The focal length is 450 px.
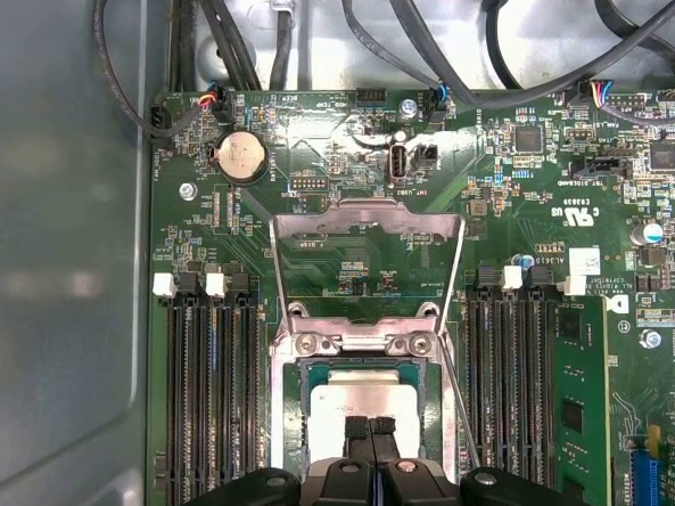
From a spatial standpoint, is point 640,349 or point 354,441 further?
point 640,349

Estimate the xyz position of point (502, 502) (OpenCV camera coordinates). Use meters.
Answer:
(0.035, 0.053, 0.093)

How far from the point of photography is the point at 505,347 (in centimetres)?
18.4

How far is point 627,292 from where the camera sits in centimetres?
18.7

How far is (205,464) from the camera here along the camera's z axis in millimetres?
184

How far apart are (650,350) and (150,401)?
210 mm

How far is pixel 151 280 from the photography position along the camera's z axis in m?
0.191

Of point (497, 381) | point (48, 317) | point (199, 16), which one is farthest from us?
point (199, 16)

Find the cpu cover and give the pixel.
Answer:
[364,220]

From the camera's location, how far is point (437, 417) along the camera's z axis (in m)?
0.183

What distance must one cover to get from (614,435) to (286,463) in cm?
13.6

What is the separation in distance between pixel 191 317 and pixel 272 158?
7.5cm

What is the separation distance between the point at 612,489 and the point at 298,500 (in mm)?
152

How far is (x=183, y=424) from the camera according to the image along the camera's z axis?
0.607 ft

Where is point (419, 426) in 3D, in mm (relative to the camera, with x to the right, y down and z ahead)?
(33, 69, 177)

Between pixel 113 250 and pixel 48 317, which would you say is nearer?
pixel 48 317

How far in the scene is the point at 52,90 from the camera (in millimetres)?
134

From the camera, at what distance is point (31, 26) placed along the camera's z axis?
0.125 metres
